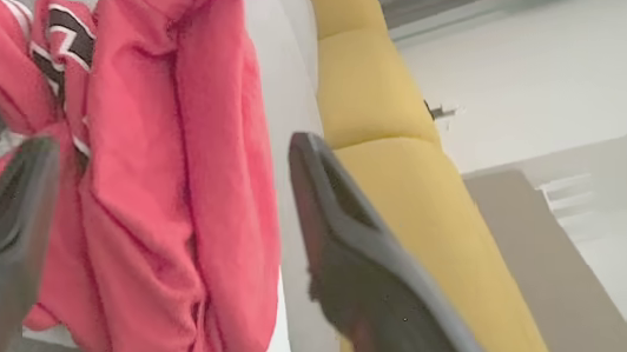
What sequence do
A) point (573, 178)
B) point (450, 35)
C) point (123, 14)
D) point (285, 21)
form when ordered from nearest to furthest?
point (123, 14) < point (285, 21) < point (573, 178) < point (450, 35)

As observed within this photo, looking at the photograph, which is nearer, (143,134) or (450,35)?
(143,134)

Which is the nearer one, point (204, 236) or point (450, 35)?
point (204, 236)

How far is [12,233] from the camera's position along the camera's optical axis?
0.076 m

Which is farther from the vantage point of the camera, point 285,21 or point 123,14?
point 285,21

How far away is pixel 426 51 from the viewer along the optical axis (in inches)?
126.97

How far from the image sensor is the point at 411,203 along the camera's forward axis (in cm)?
147.1

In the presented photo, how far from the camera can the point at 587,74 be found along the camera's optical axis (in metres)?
2.458

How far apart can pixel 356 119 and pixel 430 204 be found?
1.706ft

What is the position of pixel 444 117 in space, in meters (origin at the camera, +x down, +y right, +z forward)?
(-0.246, 0.515, 2.493)

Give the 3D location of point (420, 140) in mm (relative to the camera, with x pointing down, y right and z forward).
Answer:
(-109, 301, 1798)

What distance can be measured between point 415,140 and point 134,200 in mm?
1641

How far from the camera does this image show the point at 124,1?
0.194 meters

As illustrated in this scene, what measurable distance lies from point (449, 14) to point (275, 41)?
2688mm

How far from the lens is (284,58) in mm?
1243

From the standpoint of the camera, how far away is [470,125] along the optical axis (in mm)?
2382

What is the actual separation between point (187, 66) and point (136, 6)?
0.096 ft

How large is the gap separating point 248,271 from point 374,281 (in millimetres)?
148

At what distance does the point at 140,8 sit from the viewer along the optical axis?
0.644ft

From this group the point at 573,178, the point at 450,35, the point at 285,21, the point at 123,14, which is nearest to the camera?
the point at 123,14

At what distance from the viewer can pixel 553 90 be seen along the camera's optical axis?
2.421m

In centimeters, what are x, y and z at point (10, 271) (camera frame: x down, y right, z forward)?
(1.3, -4.1, 7.3)
